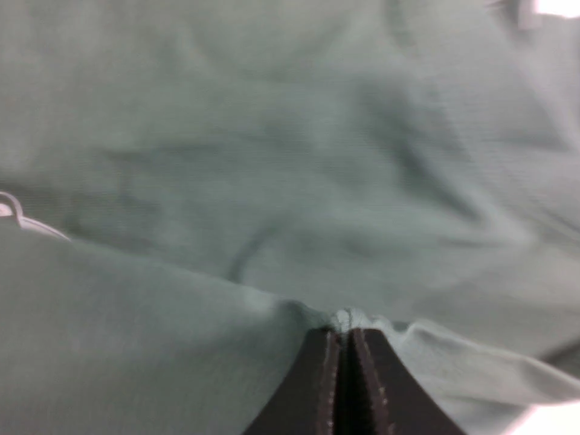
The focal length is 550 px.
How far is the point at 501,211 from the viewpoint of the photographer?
15.8cm

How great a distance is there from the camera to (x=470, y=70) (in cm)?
15.6

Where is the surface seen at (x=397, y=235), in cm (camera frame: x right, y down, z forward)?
(3.1, 0.5, 15.7)

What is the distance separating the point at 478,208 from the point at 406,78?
1.69 inches

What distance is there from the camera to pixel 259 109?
15.4 cm

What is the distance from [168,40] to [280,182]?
0.159 ft

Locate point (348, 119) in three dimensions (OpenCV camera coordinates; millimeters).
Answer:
(17, -28, 155)

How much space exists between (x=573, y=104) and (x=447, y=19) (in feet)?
0.151

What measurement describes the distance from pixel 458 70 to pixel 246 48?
0.199 ft

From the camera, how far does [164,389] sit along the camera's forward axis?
0.484 ft

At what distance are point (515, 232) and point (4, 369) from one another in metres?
0.145

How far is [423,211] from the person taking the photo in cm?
15.7

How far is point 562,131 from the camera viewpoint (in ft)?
0.519

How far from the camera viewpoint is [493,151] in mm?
157

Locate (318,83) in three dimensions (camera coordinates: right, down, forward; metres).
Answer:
(0.008, -0.038, 0.154)

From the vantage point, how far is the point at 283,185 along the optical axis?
0.508 ft

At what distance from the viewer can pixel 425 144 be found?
15.6cm

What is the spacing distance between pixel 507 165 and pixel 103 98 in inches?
4.51
